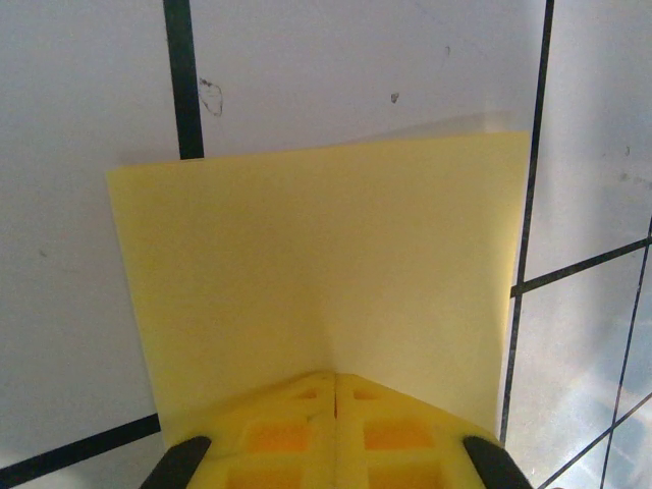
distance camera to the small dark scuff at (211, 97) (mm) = 66
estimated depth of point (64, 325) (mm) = 61
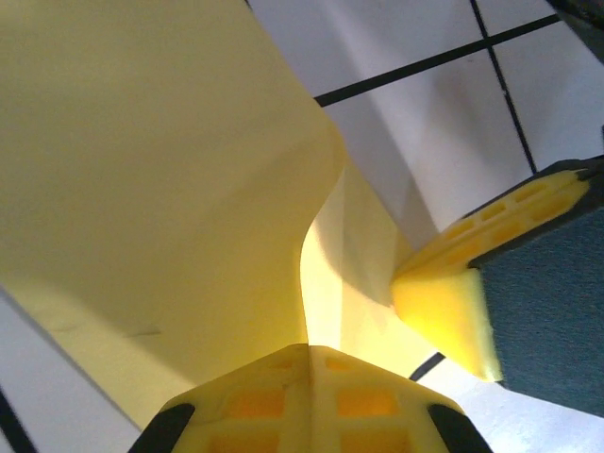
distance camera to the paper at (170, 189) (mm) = 103
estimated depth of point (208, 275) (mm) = 106
